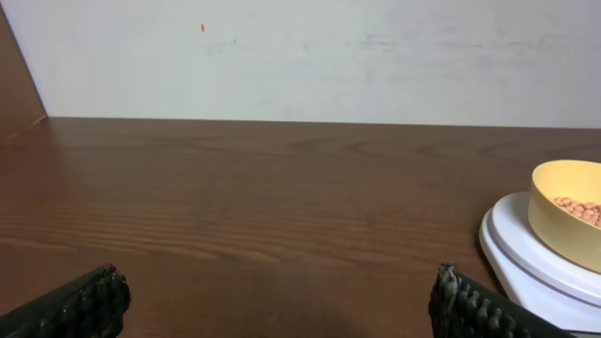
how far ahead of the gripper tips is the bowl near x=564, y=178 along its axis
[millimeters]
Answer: 206mm more.
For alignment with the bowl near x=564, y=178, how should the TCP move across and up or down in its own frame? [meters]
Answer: Move 0.271m right and 0.069m down.
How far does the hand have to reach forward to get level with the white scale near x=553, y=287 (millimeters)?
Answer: Something like 122mm.
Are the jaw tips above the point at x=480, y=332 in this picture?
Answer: Yes.
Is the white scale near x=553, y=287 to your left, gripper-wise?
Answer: no
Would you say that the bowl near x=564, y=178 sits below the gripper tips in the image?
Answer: No.
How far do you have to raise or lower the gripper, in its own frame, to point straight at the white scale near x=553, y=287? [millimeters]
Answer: Move the gripper 124mm down.
